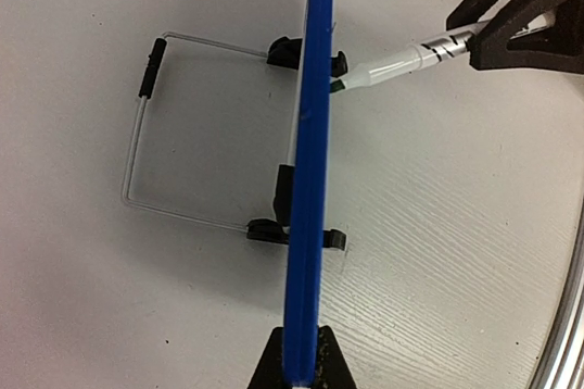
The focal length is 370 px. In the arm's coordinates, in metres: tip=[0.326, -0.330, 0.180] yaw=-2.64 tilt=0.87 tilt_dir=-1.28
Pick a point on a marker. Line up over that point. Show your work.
Marker: at (424, 54)
Spot straight below the gripper: (251, 313)
Gap right in the picture ≈ 0.038 m
Gap up in the picture ≈ 0.089 m
Picture right, in the arm's axes = (cos(yaw), sin(yaw)) = (cos(-2.64), sin(-2.64)) = (-0.877, -0.481)
Picture up, in the arm's axes = (-sin(yaw), cos(yaw)) = (0.481, -0.877)
Move = gap right × picture right + gap up × picture up = 0.038 × (-0.877, -0.481) + 0.089 × (0.481, -0.877) = (0.009, -0.096) m
New position = tip + move = (0.326, -0.330) + (0.009, -0.096) = (0.335, -0.426) m
Length of the move = √(0.009² + (-0.096)²) = 0.096 m
Already lined up (within 0.02 m)? 0.096 ≥ 0.02, so no
